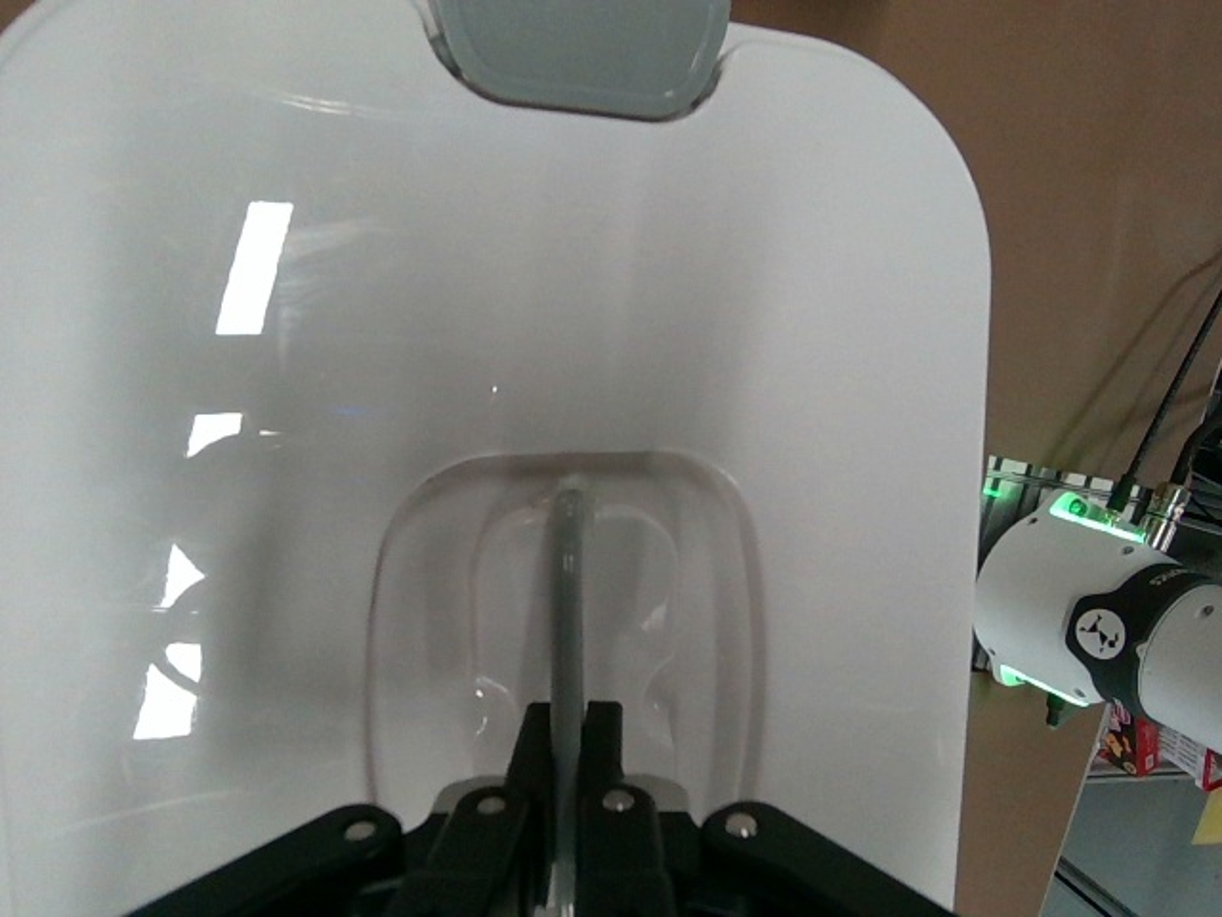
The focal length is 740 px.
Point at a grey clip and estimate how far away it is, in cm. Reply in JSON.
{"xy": [583, 48], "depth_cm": 19.1}
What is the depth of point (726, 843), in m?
0.105
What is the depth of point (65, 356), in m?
0.177
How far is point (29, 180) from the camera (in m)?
0.166
